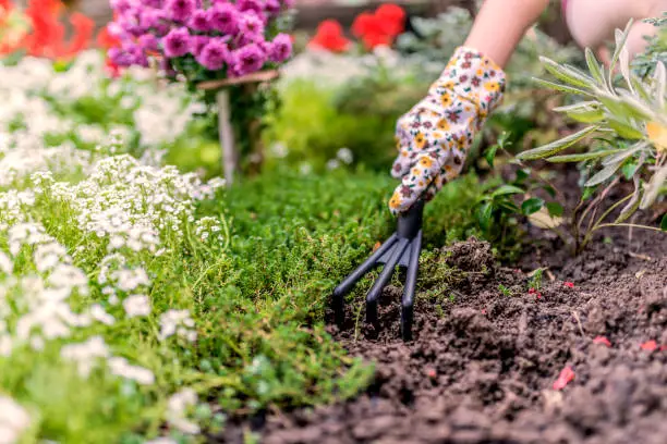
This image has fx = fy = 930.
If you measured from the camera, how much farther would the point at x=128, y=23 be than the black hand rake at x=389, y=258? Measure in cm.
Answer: 20.7 cm
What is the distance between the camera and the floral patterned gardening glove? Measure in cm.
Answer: 103.3 cm
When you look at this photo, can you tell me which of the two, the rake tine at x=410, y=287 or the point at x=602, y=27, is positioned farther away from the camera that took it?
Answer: the point at x=602, y=27
